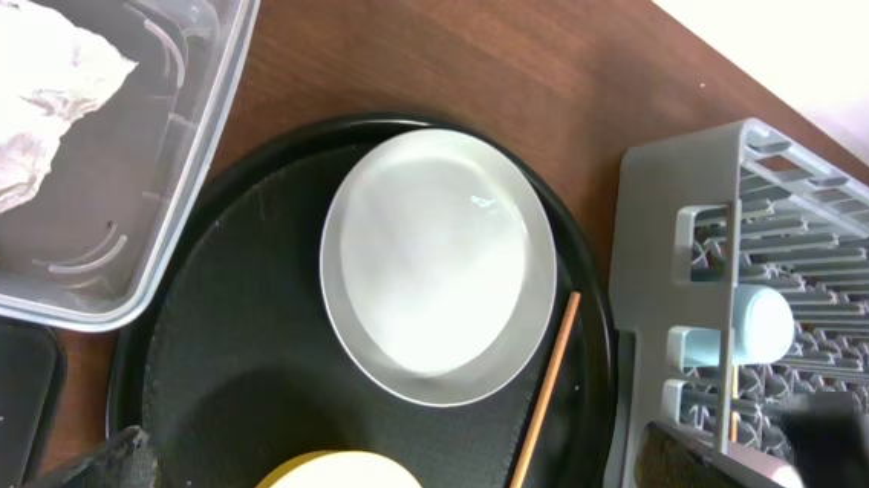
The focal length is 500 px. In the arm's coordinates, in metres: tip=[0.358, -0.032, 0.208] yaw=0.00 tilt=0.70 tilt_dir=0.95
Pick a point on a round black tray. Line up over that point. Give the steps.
Round black tray: pixel (233, 352)
Where the gripper would land: (232, 363)
Error right in the image ~ 0.000 m
Error up in the image ~ 0.006 m
Image right, in the arm's axes = (cos(yaw), sin(yaw)) = (cos(0.00), sin(0.00)) = (1.000, 0.000)
Image up, in the arm's axes = (-sin(yaw), cos(yaw)) = (0.000, 1.000)
Move = error right * image right + error up * image up = 0.000 * (1.000, 0.000) + 0.006 * (0.000, 1.000) = (0.000, 0.006) m
Target = tip + move = (0.358, -0.032) + (0.000, 0.006) = (0.358, -0.026) m
Distance to move = sqrt(0.000**2 + 0.006**2) = 0.006 m
Lined up before the move (within 0.02 m)? 0.006 < 0.02, so yes
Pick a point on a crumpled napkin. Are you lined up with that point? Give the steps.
Crumpled napkin: pixel (2, 92)
Where the gripper would land: (232, 363)
Error right in the image ~ -0.111 m
Error up in the image ~ 0.126 m
Image right, in the arm's axes = (cos(yaw), sin(yaw)) = (cos(0.00), sin(0.00)) = (1.000, 0.000)
Image up, in the arm's axes = (-sin(yaw), cos(yaw)) = (0.000, 1.000)
Move = error right * image right + error up * image up = -0.111 * (1.000, 0.000) + 0.126 * (0.000, 1.000) = (-0.111, 0.126) m
Target = tip + move = (0.358, -0.032) + (-0.111, 0.126) = (0.247, 0.094) m
Distance to move = sqrt((-0.111)**2 + 0.126**2) = 0.168 m
Lined up (within 0.02 m)? 0.168 >= 0.02, so no
